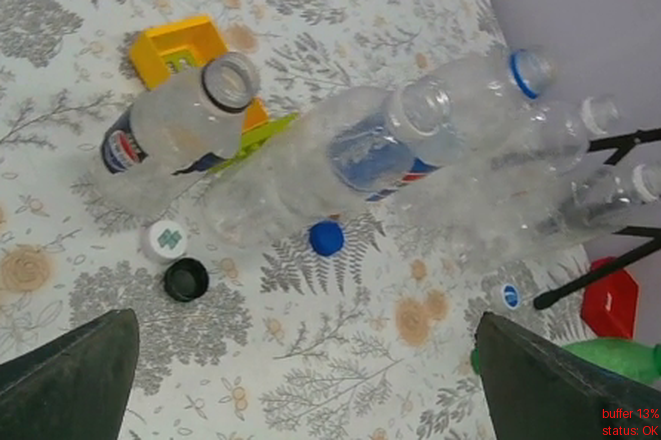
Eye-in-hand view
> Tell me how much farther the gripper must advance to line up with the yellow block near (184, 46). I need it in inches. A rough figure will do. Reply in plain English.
14 inches from the fingertips.
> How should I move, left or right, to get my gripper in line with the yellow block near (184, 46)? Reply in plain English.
Left!
